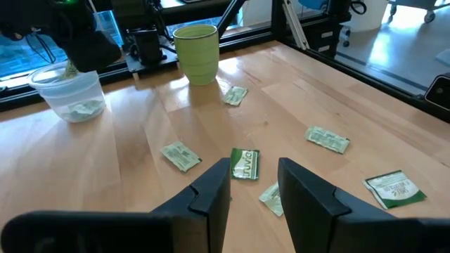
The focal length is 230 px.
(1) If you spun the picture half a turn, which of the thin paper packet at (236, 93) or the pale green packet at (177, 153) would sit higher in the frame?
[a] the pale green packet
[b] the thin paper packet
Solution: [a]
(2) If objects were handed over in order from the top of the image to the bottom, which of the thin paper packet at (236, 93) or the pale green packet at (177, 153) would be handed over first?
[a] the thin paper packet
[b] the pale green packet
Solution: [a]
